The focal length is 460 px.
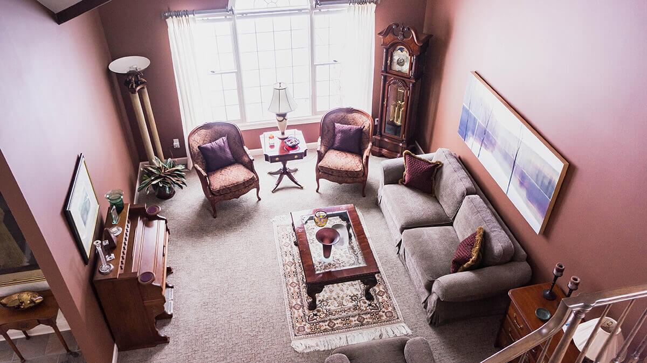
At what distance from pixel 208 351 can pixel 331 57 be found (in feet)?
14.5

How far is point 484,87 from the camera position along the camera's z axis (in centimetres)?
495

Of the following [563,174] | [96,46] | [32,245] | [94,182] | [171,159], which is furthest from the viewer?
[171,159]

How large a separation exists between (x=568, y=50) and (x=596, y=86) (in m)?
0.47

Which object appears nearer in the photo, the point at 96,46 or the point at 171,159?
the point at 96,46

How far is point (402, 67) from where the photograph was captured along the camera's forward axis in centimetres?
627

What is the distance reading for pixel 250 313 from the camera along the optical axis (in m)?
4.68

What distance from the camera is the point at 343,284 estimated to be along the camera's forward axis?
4953mm

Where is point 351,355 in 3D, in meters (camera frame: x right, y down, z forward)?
(0.22, 1.37, 3.63)

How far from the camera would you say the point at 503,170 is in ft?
15.4

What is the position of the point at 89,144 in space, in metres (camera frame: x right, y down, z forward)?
(-2.31, -0.37, 4.57)

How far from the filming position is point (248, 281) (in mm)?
5031

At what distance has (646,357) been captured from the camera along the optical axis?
2.46m

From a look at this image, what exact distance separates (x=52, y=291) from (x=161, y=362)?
4.30ft

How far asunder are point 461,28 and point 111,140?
14.4 feet

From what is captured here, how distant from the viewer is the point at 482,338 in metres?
4.40

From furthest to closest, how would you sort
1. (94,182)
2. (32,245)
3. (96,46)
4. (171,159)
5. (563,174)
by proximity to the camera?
(171,159), (96,46), (94,182), (563,174), (32,245)

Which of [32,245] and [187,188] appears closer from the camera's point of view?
[32,245]

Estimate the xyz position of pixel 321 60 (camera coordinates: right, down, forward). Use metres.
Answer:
(-0.04, -1.79, 6.80)

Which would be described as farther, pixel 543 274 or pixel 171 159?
pixel 171 159

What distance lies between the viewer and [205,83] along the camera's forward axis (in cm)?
649

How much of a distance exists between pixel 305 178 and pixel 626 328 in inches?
169

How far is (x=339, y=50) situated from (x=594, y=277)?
4468 mm
